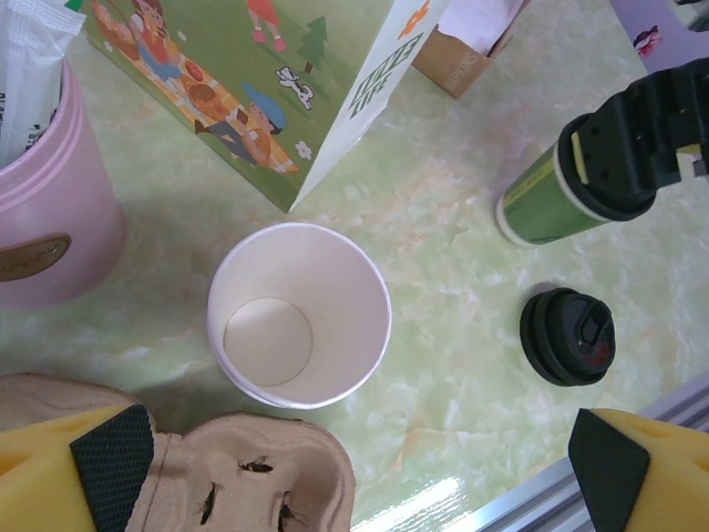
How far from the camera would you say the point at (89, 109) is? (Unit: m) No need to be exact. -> Approx. 0.33 m.
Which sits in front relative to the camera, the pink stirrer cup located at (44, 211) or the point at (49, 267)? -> The pink stirrer cup located at (44, 211).
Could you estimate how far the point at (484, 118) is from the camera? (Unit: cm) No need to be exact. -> Approx. 47 cm.
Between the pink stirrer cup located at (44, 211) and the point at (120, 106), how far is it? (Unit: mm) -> Approx. 186 mm.
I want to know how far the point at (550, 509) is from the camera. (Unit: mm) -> Approx. 356 mm.
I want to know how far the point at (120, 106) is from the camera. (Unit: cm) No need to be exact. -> Approx. 34 cm.
